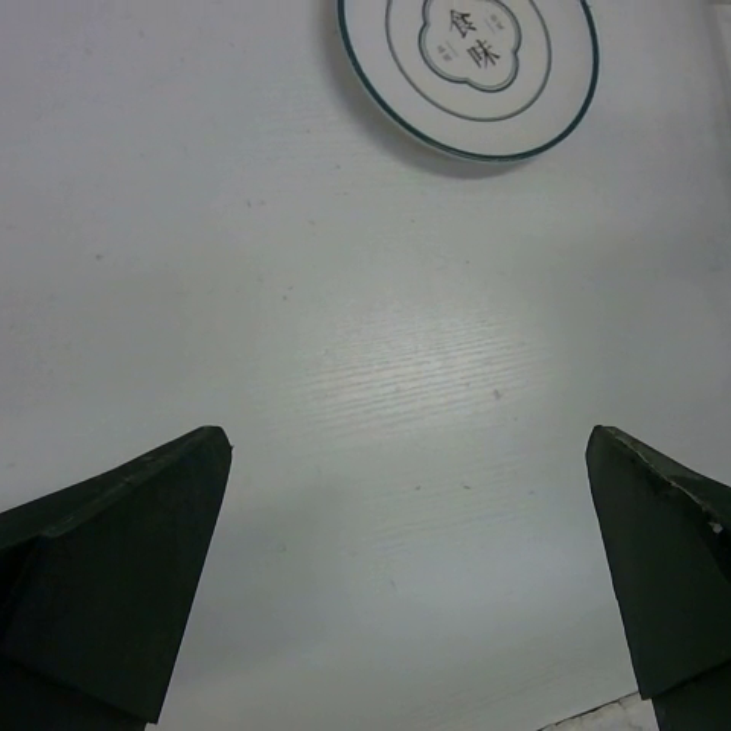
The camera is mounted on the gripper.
Ignoring left-right and up-down, how far ahead of the fingers along the tool axis is the white plate at 489,79? Answer: ~30.7 centimetres
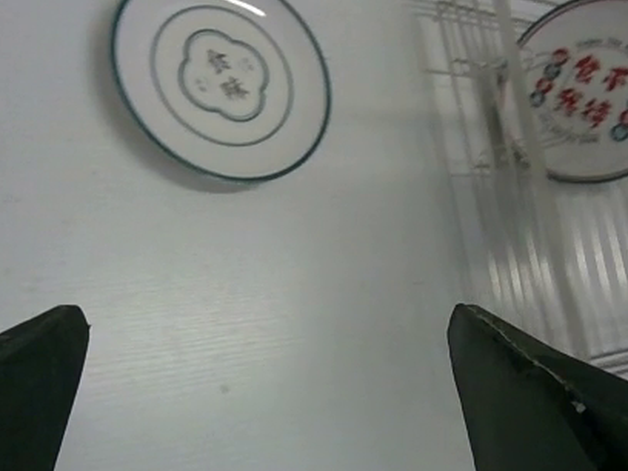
Ignoring left-right and up-down, how far ahead of the fingers along the tool axis is the white plate at 216,59? Answer: ~32.0 centimetres
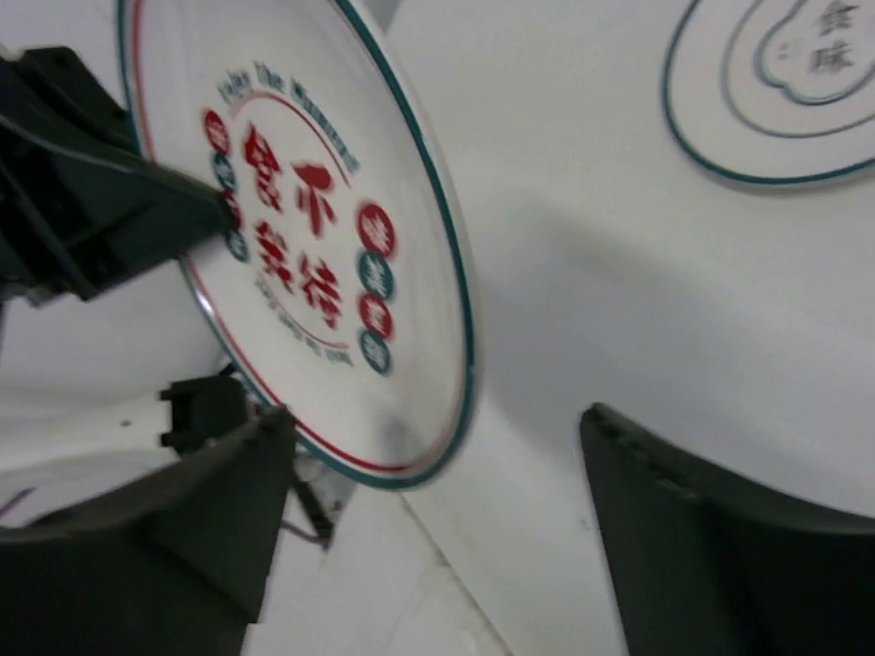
Ignoring left-right and up-down, how far ahead of the fingers along the tool axis is the white plate at 335,297? Answer: ~4.6 centimetres
